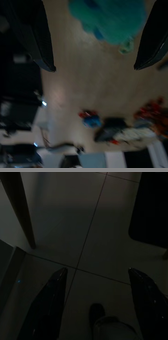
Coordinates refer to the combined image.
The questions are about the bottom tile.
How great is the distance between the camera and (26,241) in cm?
74.2

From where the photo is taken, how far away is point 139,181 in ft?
2.67

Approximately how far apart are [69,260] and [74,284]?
120 mm

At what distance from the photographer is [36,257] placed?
0.72 m

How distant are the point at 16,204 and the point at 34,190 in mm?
469

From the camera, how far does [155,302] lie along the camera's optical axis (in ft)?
0.23

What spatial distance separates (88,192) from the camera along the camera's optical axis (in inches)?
31.81

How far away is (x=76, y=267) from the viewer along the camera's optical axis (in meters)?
0.70

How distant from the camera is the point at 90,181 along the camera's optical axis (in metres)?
0.82

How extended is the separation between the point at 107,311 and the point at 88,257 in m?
0.28

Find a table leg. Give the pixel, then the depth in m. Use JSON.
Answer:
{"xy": [17, 211], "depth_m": 0.447}

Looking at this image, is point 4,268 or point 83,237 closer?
point 4,268

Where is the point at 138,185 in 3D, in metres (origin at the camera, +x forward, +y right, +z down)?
(0.808, 0.324, -0.416)

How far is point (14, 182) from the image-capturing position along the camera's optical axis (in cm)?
34.8

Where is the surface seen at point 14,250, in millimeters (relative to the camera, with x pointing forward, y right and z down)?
(631, -310, -24)

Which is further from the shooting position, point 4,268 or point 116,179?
point 116,179

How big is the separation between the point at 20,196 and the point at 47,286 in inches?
15.51

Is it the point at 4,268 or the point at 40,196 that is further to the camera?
the point at 40,196
